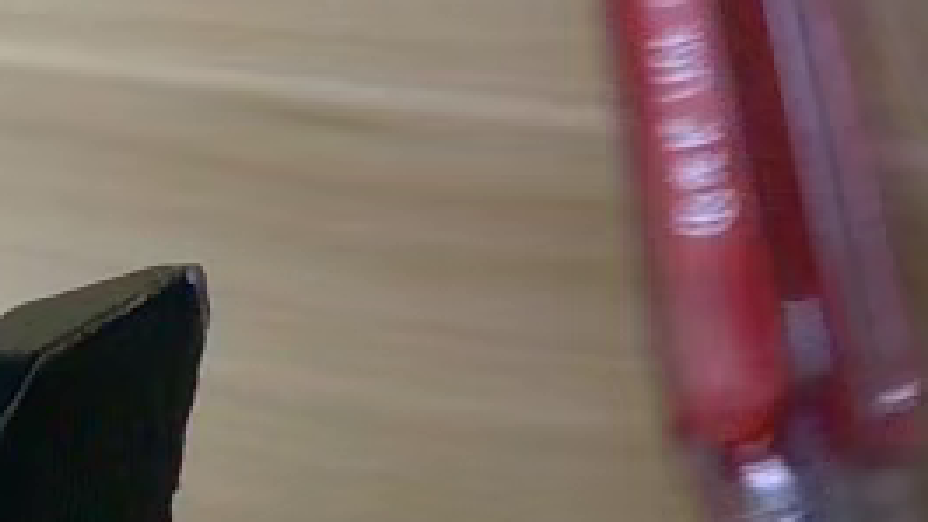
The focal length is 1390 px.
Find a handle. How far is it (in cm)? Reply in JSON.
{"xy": [744, 253], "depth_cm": 13.4}
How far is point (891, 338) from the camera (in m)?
0.13
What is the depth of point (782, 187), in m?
0.14
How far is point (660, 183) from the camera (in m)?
0.14
